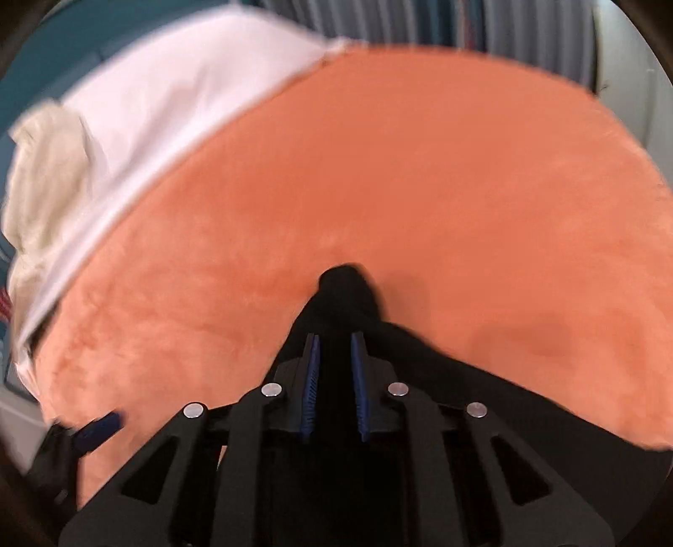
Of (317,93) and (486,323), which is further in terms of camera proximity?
(317,93)

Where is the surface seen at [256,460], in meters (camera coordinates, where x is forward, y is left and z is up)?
(0.049, 0.019, -0.045)

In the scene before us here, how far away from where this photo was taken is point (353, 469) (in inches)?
4.02

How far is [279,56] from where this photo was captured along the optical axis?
0.607 meters

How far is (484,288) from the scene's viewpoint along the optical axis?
17.6cm

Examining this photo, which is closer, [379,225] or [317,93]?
[379,225]

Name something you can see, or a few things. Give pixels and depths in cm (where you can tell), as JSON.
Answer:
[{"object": "orange blanket", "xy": [420, 190], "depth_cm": 24.7}, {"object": "white sheet", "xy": [176, 96], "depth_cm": 42.1}, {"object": "cream quilt", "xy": [45, 168]}, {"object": "black pants", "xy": [345, 303]}]

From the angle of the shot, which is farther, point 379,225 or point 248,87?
point 248,87

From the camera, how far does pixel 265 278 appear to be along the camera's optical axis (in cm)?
22.0

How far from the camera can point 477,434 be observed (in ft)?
0.177

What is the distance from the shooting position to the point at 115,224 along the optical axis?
0.369m

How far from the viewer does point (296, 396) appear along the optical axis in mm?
78

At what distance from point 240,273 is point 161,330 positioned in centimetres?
10.0

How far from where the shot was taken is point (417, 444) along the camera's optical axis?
54mm

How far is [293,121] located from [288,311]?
391 millimetres

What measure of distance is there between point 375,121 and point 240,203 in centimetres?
24.8

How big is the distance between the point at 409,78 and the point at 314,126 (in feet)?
1.216

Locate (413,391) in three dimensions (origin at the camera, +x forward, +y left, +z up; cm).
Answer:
(7.7, -2.5, -3.9)
